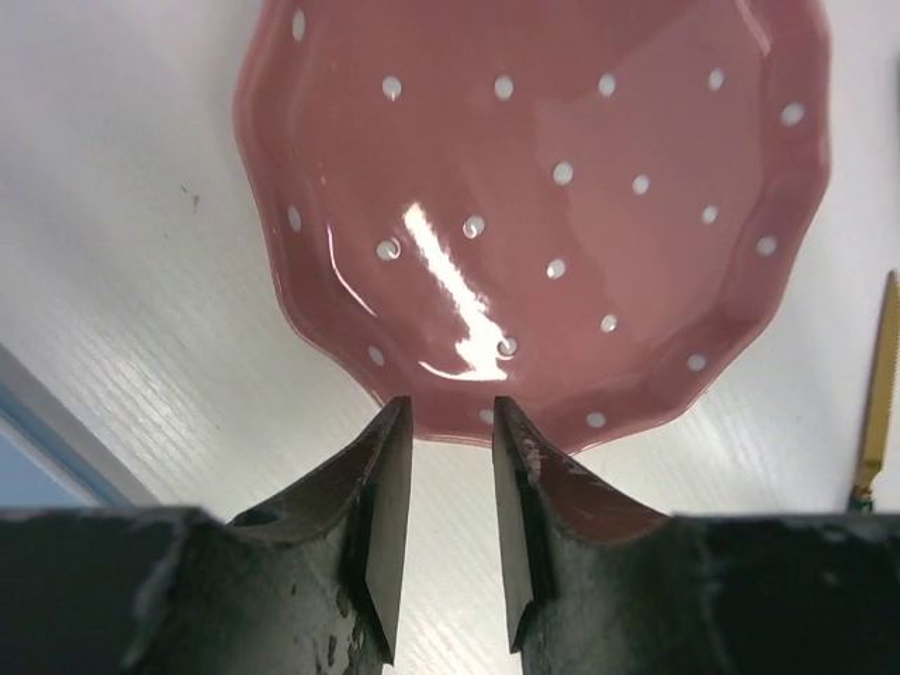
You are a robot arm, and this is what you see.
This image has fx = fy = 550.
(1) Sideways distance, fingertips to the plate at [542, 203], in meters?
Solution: right: 0.030 m
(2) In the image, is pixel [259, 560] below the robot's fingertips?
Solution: yes
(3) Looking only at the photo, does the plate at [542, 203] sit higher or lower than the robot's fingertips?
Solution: higher
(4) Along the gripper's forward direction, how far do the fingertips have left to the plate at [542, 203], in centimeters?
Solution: 6.9 cm
